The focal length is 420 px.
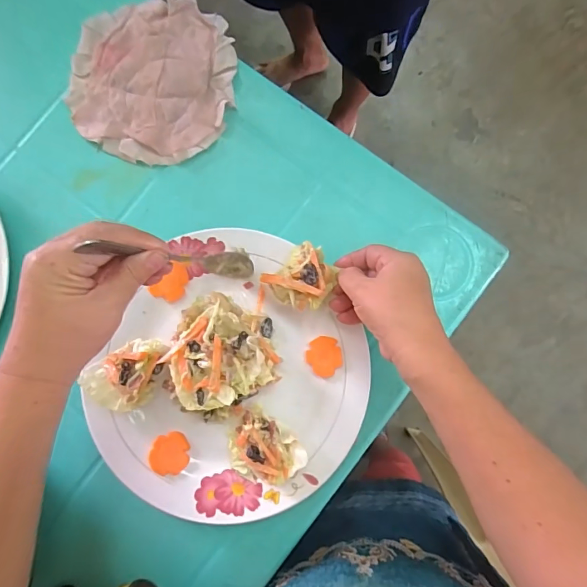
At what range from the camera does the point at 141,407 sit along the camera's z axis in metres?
0.380

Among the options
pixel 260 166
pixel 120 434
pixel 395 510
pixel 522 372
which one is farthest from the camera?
pixel 522 372

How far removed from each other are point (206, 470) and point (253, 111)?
1.160ft

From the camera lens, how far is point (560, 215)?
1.100m

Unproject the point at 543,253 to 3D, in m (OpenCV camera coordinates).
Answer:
(0.663, -0.107, 1.107)

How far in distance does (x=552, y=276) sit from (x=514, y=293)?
0.381 ft

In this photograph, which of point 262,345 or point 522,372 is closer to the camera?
point 262,345

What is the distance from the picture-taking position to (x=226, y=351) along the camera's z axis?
0.354 meters

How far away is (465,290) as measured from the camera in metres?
0.399

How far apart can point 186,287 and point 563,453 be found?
1.083m

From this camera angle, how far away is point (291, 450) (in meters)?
0.358

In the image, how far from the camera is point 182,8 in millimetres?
429

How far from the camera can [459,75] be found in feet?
3.728

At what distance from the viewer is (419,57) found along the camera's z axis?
3.747 feet

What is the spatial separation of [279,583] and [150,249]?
320 mm

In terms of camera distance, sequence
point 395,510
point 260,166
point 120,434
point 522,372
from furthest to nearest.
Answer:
point 522,372, point 395,510, point 260,166, point 120,434

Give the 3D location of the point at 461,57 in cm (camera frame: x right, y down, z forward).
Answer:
(45.7, -64.3, 113.6)

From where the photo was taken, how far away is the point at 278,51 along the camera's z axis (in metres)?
1.194

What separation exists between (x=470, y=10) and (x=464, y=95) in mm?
237

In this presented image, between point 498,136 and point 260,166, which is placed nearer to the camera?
point 260,166

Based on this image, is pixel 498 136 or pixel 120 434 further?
pixel 498 136

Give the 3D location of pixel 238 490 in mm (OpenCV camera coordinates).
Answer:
(-49, 176, 372)

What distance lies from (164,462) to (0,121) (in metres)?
0.389
